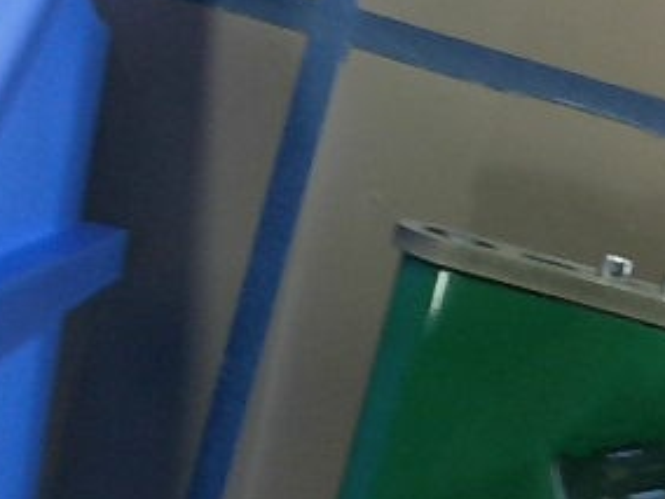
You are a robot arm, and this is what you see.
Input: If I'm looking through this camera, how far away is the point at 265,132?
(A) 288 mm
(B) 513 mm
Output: A
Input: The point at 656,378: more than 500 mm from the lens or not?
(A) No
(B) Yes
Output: A
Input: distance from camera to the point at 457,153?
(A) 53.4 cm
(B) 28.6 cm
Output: B
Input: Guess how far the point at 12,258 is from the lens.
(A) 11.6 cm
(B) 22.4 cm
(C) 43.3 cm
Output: B
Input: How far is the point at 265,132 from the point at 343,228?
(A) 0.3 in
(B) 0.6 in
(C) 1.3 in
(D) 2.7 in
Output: C
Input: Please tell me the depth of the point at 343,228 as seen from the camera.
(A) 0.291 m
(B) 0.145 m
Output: A
